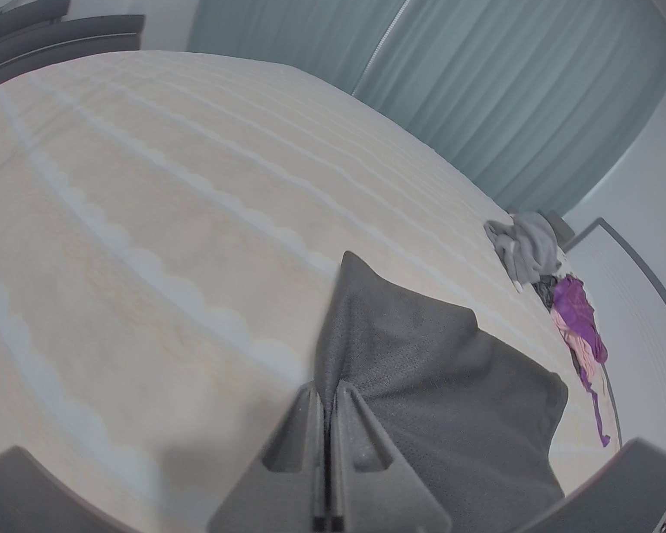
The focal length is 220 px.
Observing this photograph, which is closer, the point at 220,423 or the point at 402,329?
the point at 220,423

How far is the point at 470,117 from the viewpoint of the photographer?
1105mm

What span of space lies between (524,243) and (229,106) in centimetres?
57.7

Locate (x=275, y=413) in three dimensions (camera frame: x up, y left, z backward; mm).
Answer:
(-67, 26, -89)

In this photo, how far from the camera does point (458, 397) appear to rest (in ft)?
0.411

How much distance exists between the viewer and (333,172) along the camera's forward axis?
0.261 m

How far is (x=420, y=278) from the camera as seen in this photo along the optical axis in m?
0.208

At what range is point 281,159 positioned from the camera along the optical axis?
0.226 metres

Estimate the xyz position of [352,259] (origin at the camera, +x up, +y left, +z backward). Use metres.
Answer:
(0.005, -0.014, -0.170)

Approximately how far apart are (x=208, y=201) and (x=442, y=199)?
43.7cm

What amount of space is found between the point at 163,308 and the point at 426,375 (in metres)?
0.151

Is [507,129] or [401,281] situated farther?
[507,129]

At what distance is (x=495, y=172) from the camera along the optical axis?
1.242 m

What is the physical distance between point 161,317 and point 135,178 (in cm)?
11.7

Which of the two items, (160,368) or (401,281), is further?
(401,281)

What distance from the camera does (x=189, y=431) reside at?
6.8cm

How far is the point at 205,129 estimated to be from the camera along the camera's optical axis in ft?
0.666

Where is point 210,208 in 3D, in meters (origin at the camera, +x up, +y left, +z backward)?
(0.041, 0.086, -0.143)

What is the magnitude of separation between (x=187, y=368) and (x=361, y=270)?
122 millimetres

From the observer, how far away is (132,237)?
0.102 meters

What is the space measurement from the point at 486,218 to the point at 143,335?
754mm

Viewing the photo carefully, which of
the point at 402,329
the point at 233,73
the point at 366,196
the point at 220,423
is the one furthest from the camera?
the point at 233,73

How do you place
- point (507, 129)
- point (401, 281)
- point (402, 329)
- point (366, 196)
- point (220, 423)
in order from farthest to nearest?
point (507, 129)
point (366, 196)
point (401, 281)
point (402, 329)
point (220, 423)
